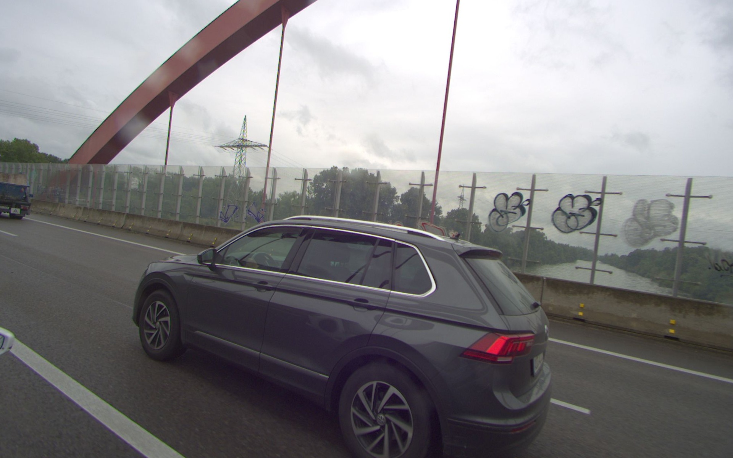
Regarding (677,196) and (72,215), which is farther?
(72,215)

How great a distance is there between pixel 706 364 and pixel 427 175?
932 centimetres

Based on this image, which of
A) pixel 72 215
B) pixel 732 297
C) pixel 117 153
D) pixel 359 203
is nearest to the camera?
pixel 732 297

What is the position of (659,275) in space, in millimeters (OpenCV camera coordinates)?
(8068, 961, 10425)

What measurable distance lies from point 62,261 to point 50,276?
2165 mm

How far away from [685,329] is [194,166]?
74.0ft

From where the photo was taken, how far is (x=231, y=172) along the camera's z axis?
791 inches

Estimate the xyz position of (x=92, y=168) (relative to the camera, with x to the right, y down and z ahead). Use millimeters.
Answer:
(-21210, -5234, 29047)

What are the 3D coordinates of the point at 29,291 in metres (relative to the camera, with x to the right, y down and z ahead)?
(-5.38, 0.79, 5.97)

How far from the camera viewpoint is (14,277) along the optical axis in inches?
266

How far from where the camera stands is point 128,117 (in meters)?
27.5

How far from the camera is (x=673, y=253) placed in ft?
33.9

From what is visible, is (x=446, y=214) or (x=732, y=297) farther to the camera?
(x=446, y=214)

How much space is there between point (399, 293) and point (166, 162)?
27773 millimetres

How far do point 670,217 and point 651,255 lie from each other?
110cm

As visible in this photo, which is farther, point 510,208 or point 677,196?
point 510,208

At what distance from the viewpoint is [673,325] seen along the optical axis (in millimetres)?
9368

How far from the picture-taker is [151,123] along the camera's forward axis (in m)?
28.2

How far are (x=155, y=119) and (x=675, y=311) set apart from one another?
3167 cm

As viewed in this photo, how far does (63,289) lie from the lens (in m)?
6.37

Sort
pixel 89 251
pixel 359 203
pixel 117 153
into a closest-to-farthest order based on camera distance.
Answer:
pixel 89 251
pixel 117 153
pixel 359 203

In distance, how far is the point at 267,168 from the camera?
61.8 feet

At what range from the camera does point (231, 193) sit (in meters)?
19.9
